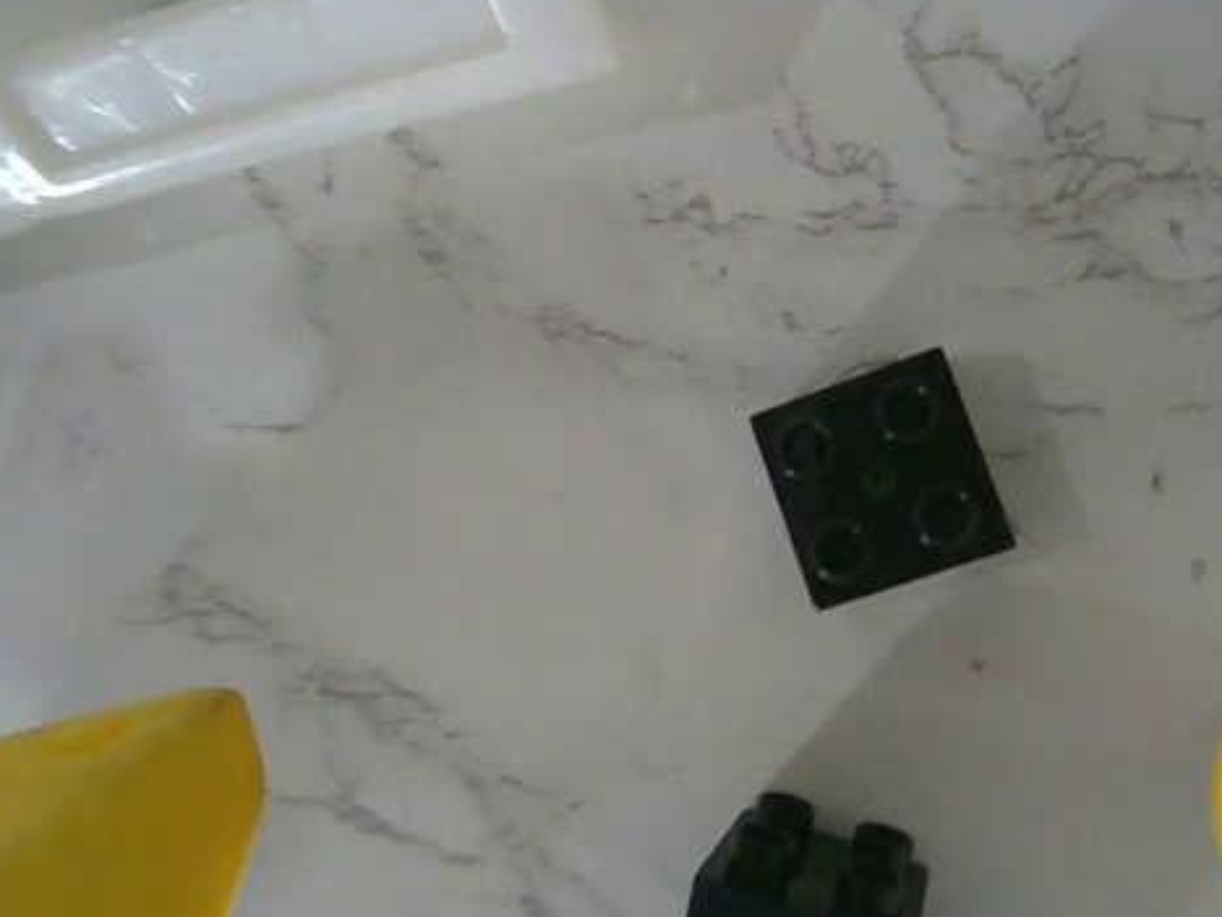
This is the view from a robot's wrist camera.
width of the small black lego at pixel (878, 474) ... 1.2 inches
the small black lego at pixel (878, 474) z-depth ... 6.0 inches
